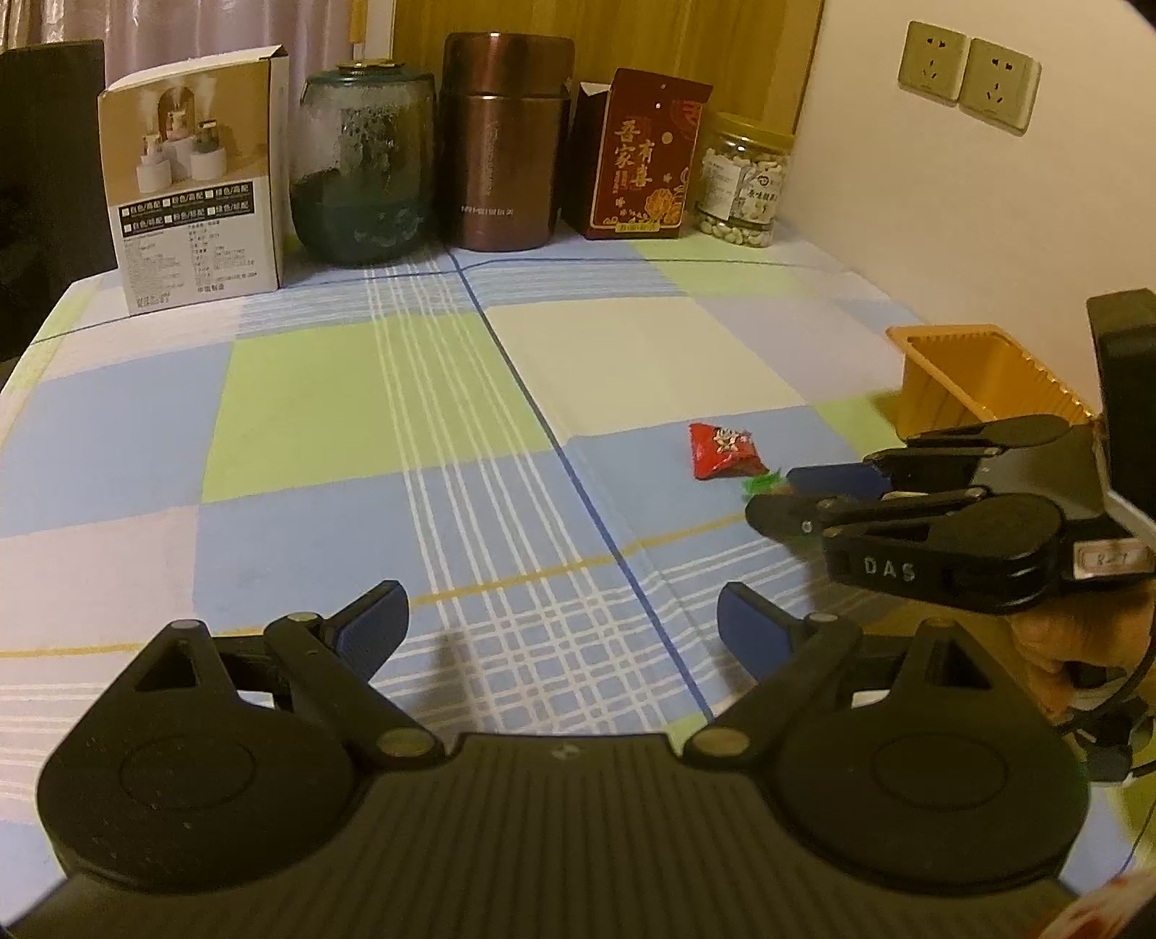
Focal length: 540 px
Which way does the brown canister slide in the picture if it's pulled away from the plastic jar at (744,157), left or right? left
Wedging a spacer between the plastic jar and the brown canister, should it be placed just right or left of the brown canister in the image? right
Would `dist(the plastic jar) < dist(the red snack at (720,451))` evaluate to true, with dist measured from the camera? no
